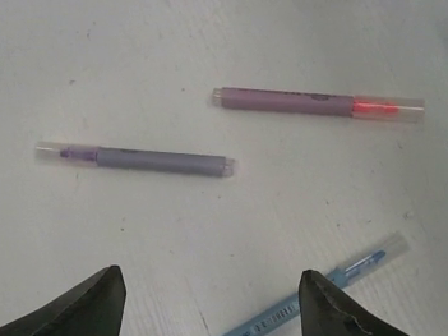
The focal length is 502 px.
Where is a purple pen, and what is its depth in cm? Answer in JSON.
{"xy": [136, 157], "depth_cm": 29.5}
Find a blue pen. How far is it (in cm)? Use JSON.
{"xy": [271, 318], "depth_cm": 27.0}
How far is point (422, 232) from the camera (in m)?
0.28
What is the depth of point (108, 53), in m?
0.31
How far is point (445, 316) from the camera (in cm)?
26.8
